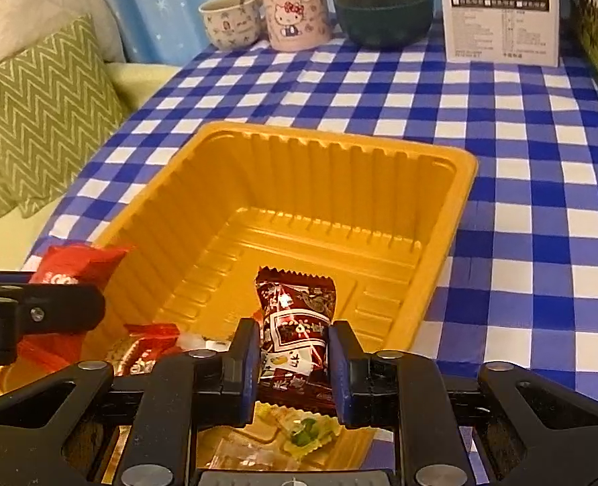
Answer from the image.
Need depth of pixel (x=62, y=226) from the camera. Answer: 0.447 meters
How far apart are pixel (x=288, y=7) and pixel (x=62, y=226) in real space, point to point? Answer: 0.392 meters
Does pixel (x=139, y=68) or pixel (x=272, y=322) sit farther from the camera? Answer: pixel (x=139, y=68)
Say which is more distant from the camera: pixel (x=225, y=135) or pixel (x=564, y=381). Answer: pixel (x=225, y=135)
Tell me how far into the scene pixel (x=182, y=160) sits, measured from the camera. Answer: 0.368 meters
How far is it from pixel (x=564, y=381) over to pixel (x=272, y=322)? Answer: 0.201 meters
